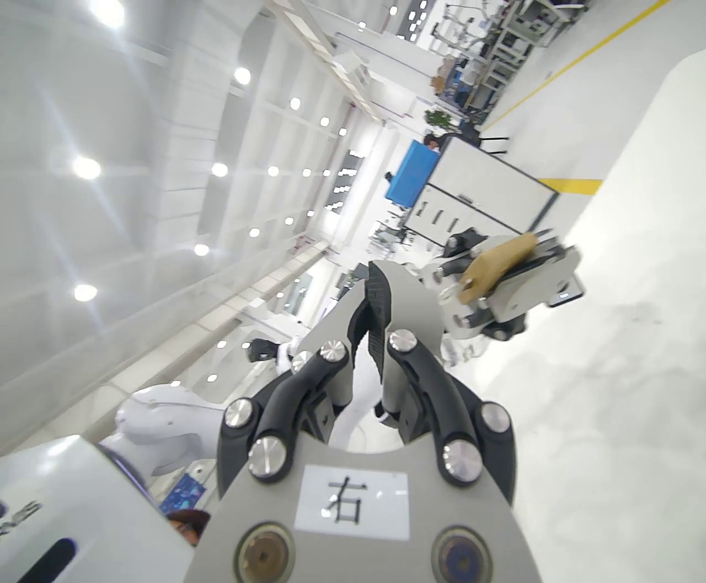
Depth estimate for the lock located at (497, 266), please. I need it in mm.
133 mm.
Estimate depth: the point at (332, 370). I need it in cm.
7.8 cm.
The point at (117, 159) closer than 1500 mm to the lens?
Nope.
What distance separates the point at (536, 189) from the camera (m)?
1.729 m.
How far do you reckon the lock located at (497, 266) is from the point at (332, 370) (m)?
0.102 m.
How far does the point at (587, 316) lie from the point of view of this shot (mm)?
319 mm.
